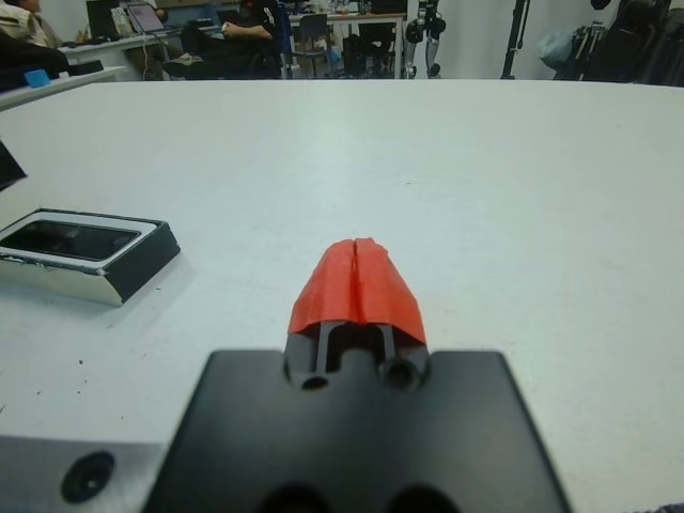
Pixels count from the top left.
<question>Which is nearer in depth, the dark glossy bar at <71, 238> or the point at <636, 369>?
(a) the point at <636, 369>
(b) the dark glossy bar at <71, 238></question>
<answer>a</answer>
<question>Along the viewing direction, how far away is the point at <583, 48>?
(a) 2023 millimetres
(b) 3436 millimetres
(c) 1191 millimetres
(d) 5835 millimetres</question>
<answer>a</answer>
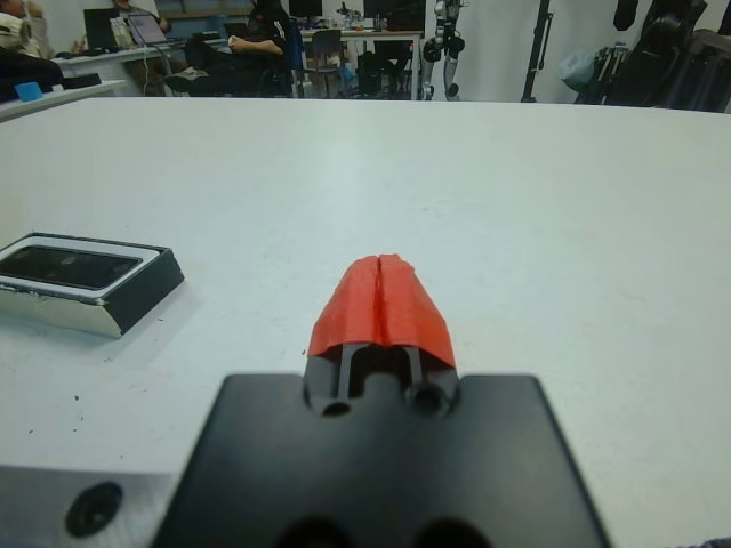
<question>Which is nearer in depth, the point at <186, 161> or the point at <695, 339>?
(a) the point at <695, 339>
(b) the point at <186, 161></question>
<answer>a</answer>
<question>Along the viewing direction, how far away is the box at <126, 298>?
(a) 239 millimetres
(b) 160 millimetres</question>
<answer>b</answer>
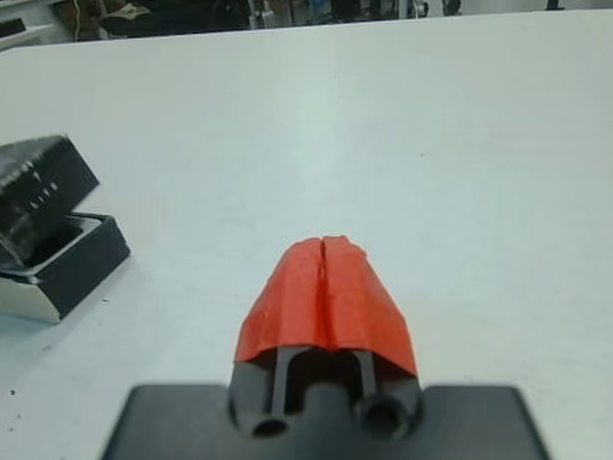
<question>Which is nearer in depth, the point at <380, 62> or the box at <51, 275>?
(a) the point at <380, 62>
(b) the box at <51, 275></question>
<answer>b</answer>
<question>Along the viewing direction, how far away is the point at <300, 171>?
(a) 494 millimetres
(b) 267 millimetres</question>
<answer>b</answer>
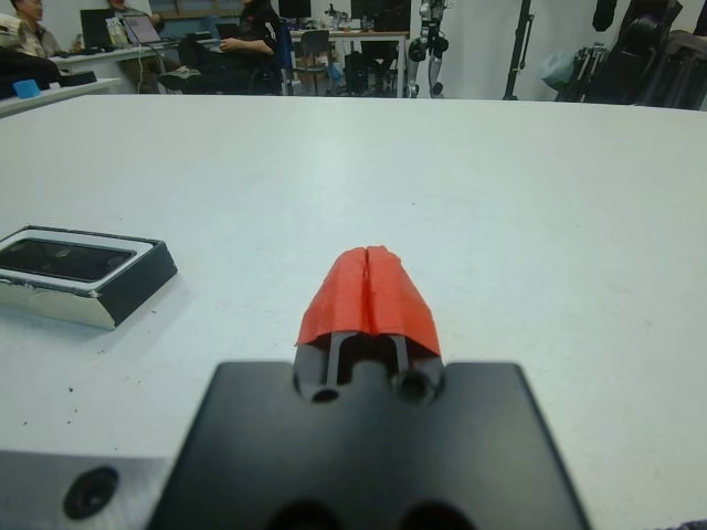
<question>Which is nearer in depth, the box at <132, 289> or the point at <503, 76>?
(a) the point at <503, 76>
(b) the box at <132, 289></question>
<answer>b</answer>
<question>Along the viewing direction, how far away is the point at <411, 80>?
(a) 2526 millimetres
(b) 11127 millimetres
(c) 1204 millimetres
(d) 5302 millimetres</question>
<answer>a</answer>
